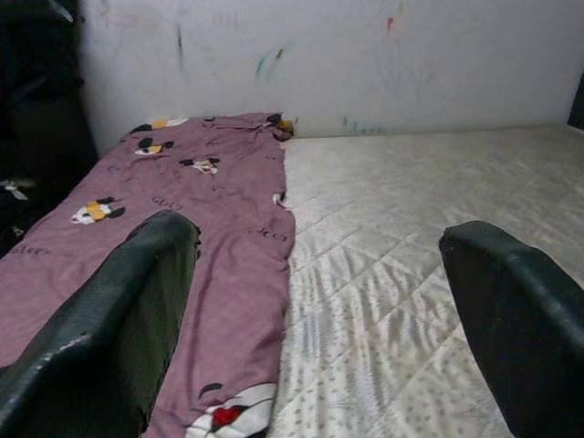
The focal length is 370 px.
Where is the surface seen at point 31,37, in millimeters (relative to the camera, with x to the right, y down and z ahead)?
(-714, -489, 1026)

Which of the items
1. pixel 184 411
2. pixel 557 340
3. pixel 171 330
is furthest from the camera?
pixel 184 411

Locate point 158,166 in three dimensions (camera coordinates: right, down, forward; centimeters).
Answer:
(-41.9, -15.6, 116.8)

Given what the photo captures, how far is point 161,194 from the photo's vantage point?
1021 mm

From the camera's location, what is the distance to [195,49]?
4.327ft

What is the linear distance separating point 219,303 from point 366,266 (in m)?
0.296

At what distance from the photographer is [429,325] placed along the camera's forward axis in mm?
610

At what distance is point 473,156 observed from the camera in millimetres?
1214

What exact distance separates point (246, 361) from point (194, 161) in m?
0.792

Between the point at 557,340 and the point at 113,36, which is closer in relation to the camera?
the point at 557,340

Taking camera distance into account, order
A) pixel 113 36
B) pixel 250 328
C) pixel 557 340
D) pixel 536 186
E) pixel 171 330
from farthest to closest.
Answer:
pixel 113 36 > pixel 536 186 > pixel 250 328 > pixel 171 330 > pixel 557 340

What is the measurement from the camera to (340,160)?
4.058 feet

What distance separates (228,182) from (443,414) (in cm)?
78.0

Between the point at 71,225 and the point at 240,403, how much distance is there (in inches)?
27.54

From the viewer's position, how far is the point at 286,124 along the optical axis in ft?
4.598

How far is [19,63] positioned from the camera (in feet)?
3.309

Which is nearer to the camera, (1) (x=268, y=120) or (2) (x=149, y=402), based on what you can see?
(2) (x=149, y=402)

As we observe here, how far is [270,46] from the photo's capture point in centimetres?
131.5

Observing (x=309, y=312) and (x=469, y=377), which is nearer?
(x=469, y=377)

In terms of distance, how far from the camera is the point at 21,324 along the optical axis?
2.113ft

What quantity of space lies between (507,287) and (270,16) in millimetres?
1391

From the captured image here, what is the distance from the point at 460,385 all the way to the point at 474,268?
0.517 metres

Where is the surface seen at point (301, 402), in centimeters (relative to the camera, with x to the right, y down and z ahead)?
(1.2, 25.2, 50.5)
